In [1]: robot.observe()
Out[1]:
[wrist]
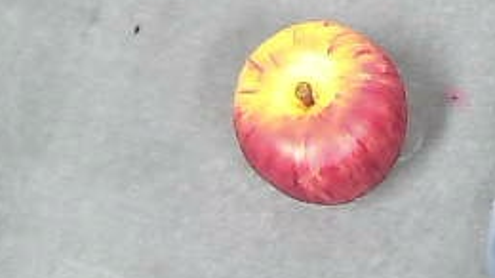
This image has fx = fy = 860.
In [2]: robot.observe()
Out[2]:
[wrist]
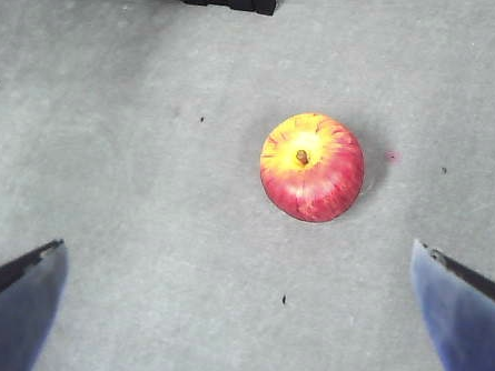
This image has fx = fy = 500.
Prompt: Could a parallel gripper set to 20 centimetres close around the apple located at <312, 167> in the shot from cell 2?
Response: Yes

